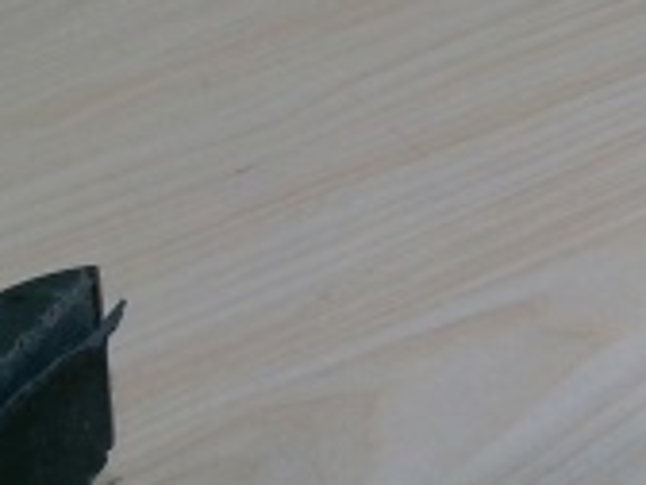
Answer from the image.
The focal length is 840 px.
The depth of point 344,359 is 20 centimeters.
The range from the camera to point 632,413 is 18 centimeters.
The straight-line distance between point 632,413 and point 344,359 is 7 centimeters.
